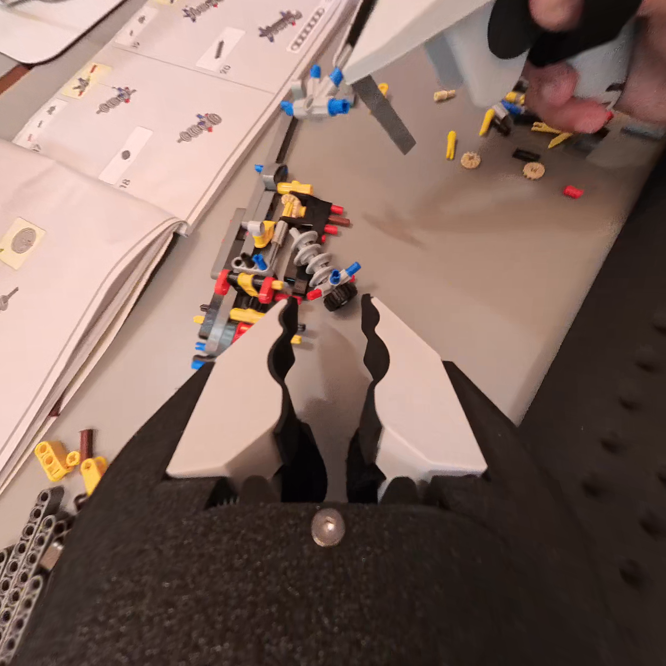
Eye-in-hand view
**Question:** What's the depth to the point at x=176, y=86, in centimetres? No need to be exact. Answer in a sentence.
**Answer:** The point at x=176, y=86 has a depth from the camera of 24 centimetres.

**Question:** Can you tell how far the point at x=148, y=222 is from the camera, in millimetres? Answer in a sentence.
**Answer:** The depth of the point at x=148, y=222 is 183 millimetres.

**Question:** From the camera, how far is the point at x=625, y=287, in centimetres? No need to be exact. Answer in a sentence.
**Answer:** From where the picture was taken, the point at x=625, y=287 is about 15 centimetres away.

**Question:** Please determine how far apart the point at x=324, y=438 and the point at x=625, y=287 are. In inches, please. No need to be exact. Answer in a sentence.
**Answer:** The vector from the point at x=324, y=438 to the point at x=625, y=287 has a length of 7 inches.

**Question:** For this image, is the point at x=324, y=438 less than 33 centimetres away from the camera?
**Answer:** yes

